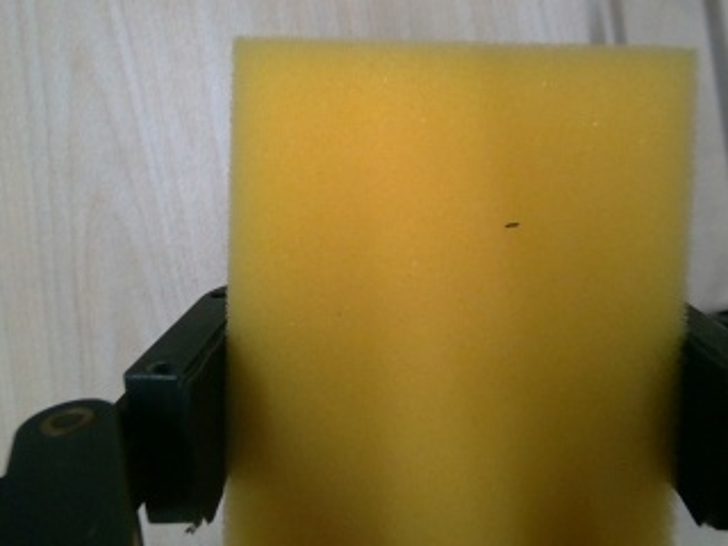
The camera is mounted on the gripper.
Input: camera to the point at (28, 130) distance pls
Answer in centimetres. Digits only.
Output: 15.4
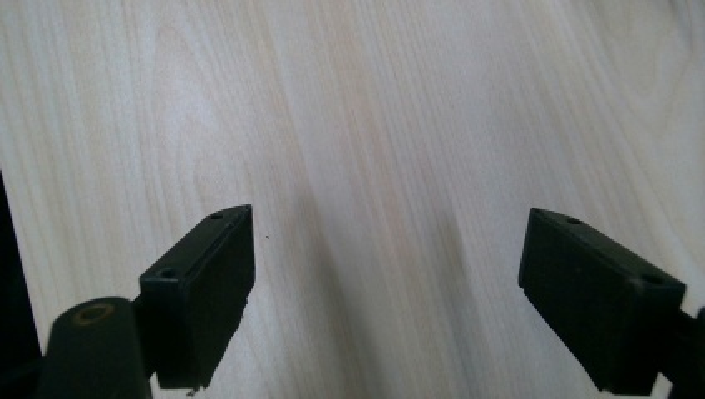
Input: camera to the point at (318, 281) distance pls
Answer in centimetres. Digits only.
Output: 13.0
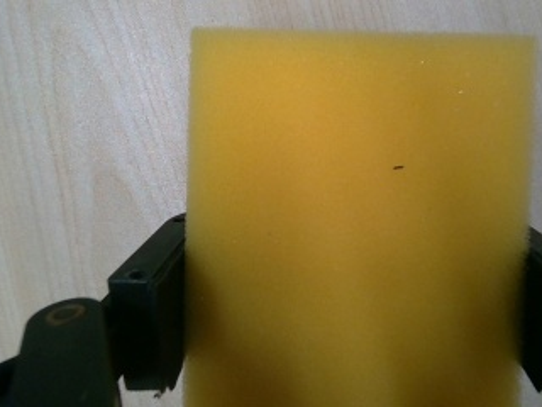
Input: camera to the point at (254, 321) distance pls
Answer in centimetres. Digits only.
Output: 7.1
